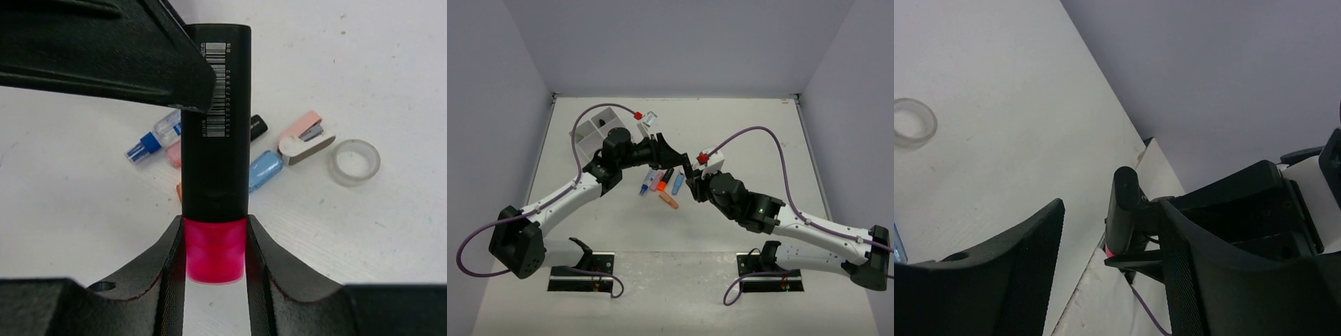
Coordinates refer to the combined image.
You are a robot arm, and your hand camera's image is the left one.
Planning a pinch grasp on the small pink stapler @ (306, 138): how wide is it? 3.9cm.
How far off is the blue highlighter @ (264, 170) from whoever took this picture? 36.6cm.
